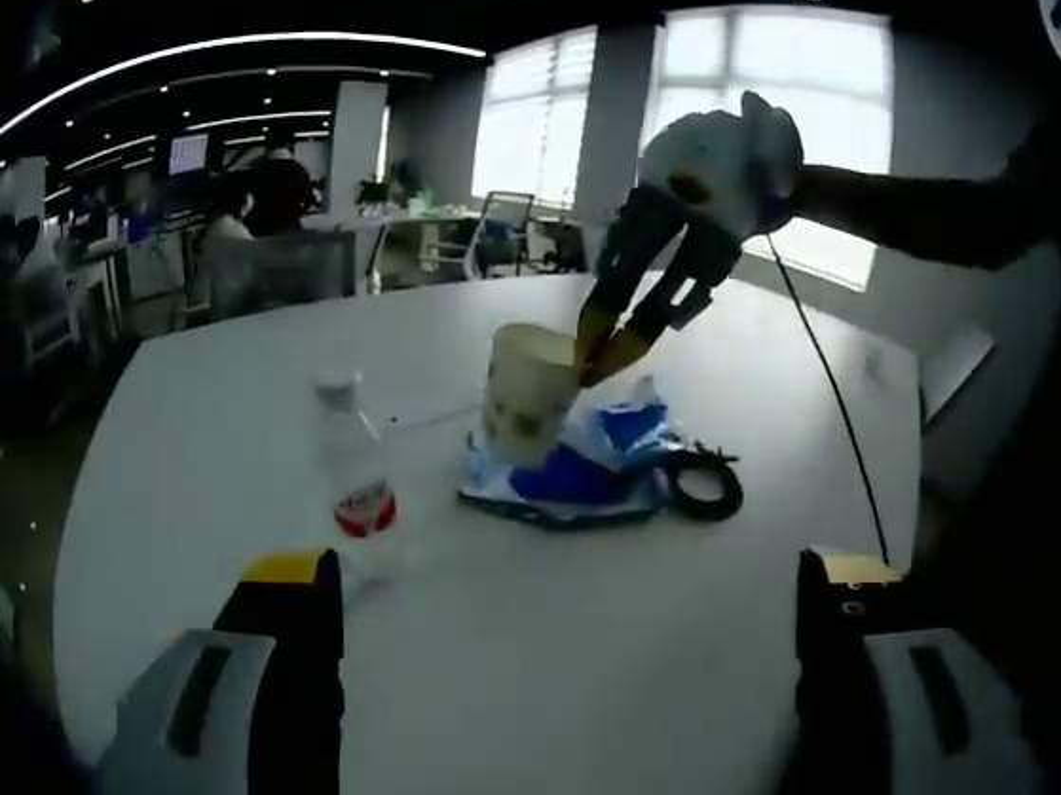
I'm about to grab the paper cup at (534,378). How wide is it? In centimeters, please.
5.6 centimeters

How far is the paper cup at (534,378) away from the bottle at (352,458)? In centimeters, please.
13.0 centimeters

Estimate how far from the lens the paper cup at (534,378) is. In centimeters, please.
24.5 centimeters

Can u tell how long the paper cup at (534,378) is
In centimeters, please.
9.7 centimeters

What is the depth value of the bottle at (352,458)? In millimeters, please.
220 millimeters

